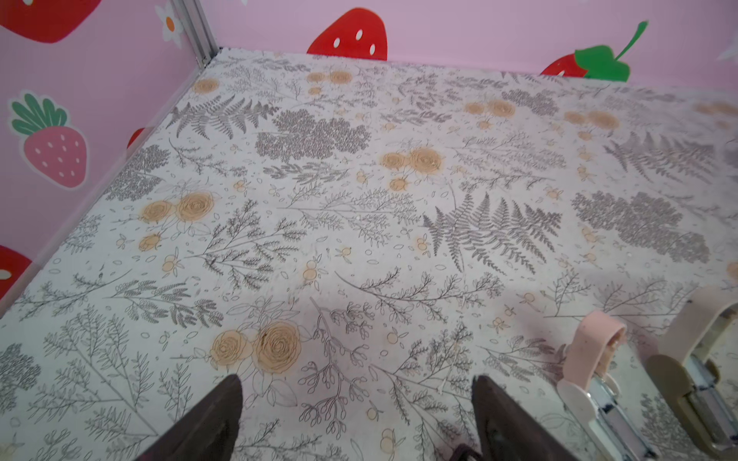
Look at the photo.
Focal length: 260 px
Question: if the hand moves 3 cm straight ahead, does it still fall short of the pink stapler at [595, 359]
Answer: yes

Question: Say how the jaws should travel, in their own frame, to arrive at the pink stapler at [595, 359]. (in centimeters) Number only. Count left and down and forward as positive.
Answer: -15.2, 4.9, 5.2

